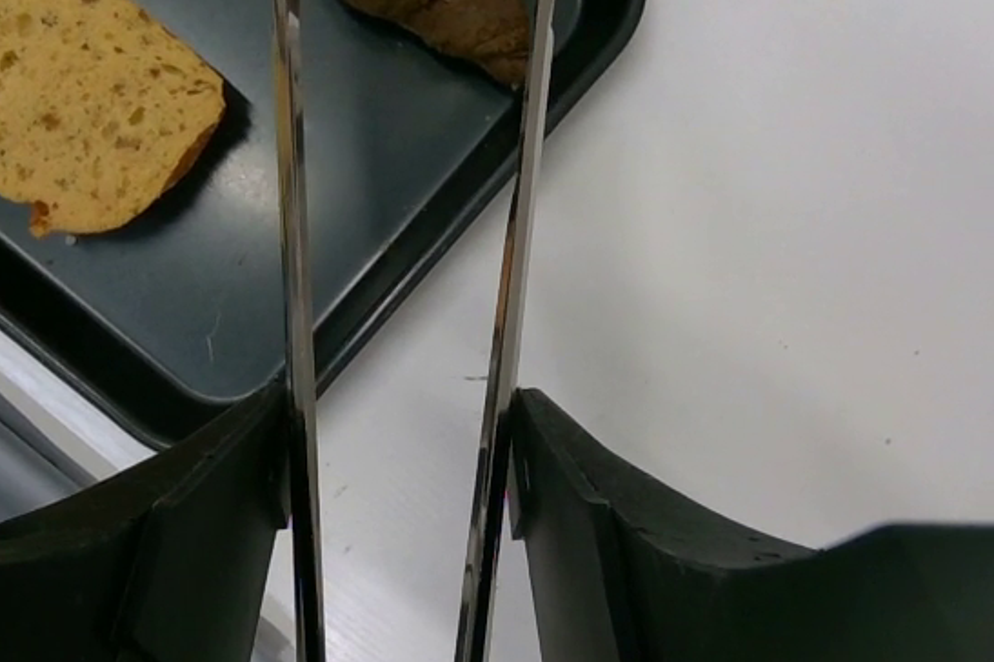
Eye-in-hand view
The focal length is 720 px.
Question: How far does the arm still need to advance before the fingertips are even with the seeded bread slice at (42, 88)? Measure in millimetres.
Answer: 117 millimetres.

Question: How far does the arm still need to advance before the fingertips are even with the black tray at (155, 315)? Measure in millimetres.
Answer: 82 millimetres.

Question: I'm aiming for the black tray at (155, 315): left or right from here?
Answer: Left.

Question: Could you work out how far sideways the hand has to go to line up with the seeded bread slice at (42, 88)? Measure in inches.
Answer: Left: 4.6 inches.

